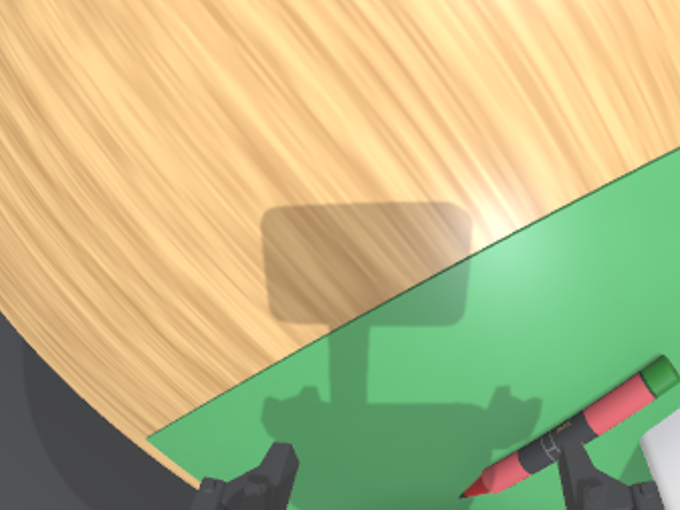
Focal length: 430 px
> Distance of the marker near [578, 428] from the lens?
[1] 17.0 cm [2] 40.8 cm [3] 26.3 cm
[1] 17.0 cm
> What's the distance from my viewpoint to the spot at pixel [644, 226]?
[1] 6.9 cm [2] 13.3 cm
[2] 13.3 cm
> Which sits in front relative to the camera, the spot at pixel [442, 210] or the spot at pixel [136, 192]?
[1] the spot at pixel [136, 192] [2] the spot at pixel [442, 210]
[2] the spot at pixel [442, 210]
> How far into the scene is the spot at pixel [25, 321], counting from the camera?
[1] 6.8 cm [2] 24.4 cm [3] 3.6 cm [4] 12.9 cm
[2] 24.4 cm
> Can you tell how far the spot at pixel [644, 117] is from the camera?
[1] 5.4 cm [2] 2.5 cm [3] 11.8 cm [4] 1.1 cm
[3] 11.8 cm
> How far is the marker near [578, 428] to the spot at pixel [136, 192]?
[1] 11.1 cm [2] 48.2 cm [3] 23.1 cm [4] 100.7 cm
[3] 23.1 cm
